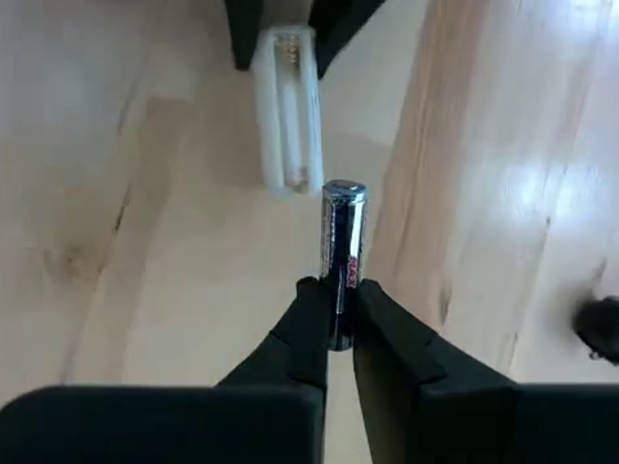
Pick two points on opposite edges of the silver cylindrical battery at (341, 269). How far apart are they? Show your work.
Physical size ≈ 3.9 cm
Opposite edges: (339, 350), (345, 181)
Apparent size = √((345 - 339)² + (350 - 181)²) = 169 px
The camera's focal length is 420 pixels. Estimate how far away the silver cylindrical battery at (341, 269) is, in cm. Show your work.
Distance = focal length × physical size / apparent size = 420 × 3.9 / 169 = 9.7 cm
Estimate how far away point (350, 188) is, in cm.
9.4
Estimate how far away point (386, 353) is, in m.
0.070
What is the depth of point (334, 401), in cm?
18.0
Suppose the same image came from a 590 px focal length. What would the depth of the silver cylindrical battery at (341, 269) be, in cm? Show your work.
Distance = focal length × physical size / apparent size = 590 × 3.9 / 169 = 13.6 cm
